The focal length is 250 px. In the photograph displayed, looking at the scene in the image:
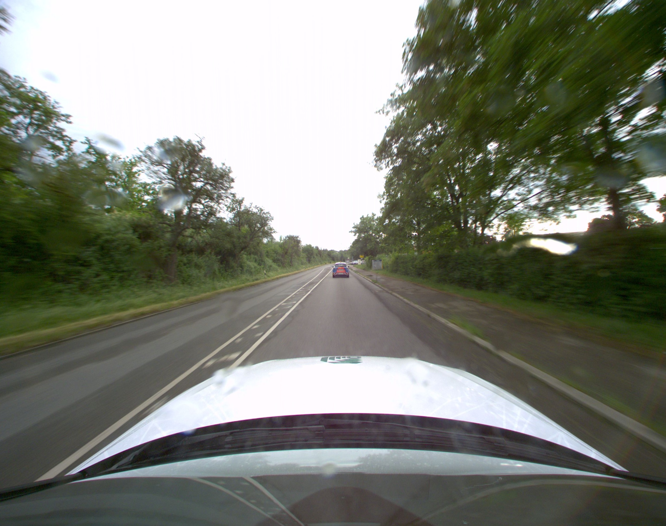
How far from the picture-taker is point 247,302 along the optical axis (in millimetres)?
10248

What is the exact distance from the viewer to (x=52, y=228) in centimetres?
932

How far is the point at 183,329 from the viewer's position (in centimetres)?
608

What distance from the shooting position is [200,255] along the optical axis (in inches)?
907

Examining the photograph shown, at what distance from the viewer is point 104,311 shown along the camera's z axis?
8.60m

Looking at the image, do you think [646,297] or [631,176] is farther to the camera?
[631,176]

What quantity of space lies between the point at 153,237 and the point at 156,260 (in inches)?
145

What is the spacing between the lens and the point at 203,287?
617 inches

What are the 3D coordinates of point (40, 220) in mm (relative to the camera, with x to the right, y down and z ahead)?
(-10698, -1469, 8969)

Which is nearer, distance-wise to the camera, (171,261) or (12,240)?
(12,240)

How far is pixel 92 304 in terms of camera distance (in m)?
9.63

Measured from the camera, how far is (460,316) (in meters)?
6.50

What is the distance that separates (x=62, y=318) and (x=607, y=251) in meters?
14.6

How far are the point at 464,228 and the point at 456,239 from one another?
228 cm

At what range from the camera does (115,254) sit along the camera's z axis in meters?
12.9

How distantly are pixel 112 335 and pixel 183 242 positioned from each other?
16666 mm

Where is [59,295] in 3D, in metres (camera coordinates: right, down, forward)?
(-10.52, 1.28, 9.44)

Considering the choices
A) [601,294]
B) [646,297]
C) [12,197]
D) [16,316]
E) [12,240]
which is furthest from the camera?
[12,240]

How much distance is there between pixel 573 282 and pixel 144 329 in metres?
11.2

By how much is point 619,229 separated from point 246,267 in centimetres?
2826

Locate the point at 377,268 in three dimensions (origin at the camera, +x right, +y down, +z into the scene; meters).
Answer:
(5.67, 0.92, 35.74)

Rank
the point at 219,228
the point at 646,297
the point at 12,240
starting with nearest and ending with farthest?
the point at 646,297
the point at 12,240
the point at 219,228

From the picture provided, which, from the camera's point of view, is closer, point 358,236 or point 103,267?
point 103,267
